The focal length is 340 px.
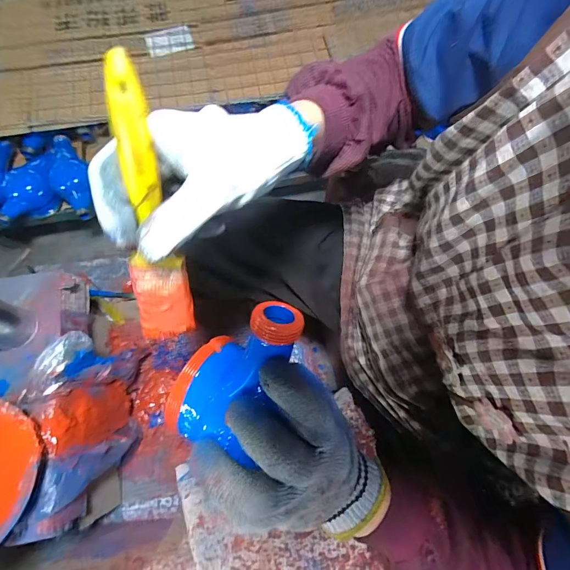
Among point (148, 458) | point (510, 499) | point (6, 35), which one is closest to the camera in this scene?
point (510, 499)

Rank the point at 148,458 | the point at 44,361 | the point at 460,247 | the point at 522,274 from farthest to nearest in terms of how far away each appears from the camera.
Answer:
the point at 148,458 → the point at 44,361 → the point at 460,247 → the point at 522,274

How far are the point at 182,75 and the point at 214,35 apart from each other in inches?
5.57

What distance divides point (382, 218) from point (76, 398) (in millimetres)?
521

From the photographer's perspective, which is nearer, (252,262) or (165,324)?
(165,324)

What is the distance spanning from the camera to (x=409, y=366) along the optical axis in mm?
386

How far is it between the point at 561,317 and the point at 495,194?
0.093 metres

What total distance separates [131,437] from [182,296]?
52.2 cm

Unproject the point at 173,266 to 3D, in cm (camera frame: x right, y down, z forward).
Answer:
(-7.2, -1.2, 21.9)

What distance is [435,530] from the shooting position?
0.881ft

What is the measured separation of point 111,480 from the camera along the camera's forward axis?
25.20 inches

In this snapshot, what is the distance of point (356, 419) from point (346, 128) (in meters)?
0.327

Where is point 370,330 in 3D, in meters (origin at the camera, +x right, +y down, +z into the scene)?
(0.105, 0.056, 0.420)

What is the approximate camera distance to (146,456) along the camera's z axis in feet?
2.321

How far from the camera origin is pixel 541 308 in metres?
0.214

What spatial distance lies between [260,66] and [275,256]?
57.9 centimetres

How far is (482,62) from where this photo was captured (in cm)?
23.8

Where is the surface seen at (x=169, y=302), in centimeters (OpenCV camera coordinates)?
(-7.8, 1.2, 23.4)

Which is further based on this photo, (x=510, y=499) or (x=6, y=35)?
(x=6, y=35)

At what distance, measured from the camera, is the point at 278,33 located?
827mm

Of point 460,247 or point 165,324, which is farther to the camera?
point 460,247

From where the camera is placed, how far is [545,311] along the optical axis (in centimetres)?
21.2

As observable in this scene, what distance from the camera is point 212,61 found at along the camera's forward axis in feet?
2.619
